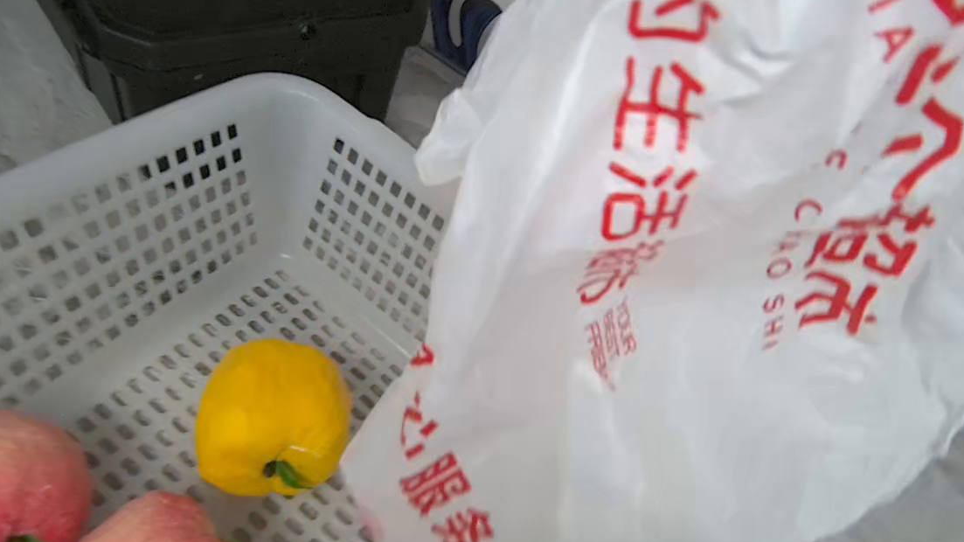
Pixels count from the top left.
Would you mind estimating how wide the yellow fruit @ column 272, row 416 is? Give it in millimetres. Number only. 69
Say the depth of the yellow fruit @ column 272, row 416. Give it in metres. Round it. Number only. 0.27
